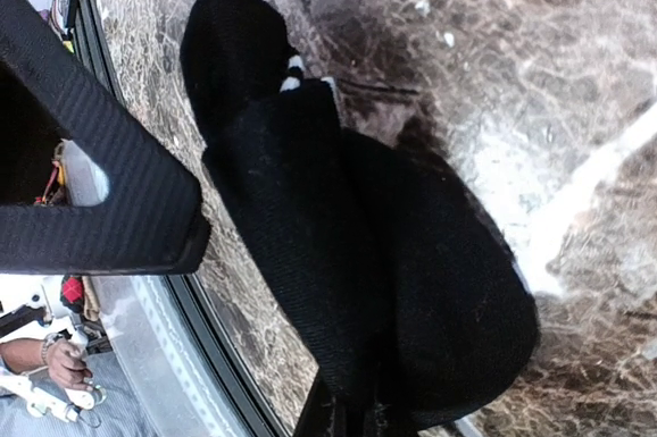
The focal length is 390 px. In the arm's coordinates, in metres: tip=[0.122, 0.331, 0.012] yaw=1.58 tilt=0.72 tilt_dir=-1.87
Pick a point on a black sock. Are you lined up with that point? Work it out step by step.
Black sock: at (375, 272)
Going straight down, the gripper lands at: (373, 385)
Gap right in the image ~ 0.011 m
Gap up in the image ~ 0.043 m
Image right, in the arm's axes = (cos(yaw), sin(yaw)) = (cos(1.58), sin(1.58)) = (-0.009, 1.000)
Image up, in the arm's axes = (-sin(yaw), cos(yaw)) = (-1.000, -0.009)
Move = gap right * image right + gap up * image up = 0.011 * (-0.009, 1.000) + 0.043 * (-1.000, -0.009) = (-0.043, 0.011) m
New position = tip + move = (0.122, 0.331) + (-0.043, 0.011) = (0.079, 0.342) m
Distance to move = sqrt((-0.043)**2 + 0.011**2) = 0.044 m
Lined up (within 0.02 m)? 0.044 >= 0.02, so no
